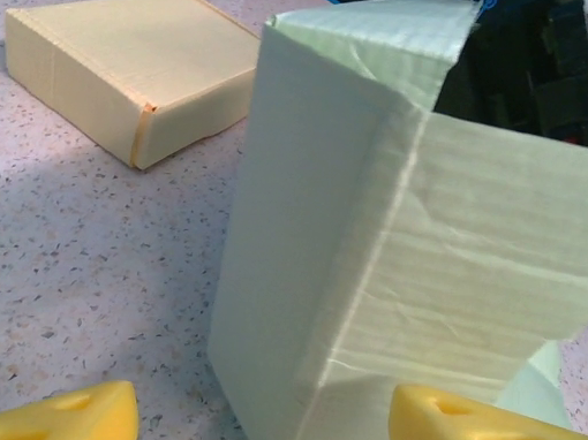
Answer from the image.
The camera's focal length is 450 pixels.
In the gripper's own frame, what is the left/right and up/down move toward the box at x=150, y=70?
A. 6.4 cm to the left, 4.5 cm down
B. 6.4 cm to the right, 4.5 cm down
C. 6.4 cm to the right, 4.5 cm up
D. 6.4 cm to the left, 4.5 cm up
D. 6.4 cm to the left, 4.5 cm up
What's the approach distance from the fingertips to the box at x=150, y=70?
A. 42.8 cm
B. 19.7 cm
B. 19.7 cm
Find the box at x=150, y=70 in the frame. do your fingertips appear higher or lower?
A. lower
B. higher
A. lower
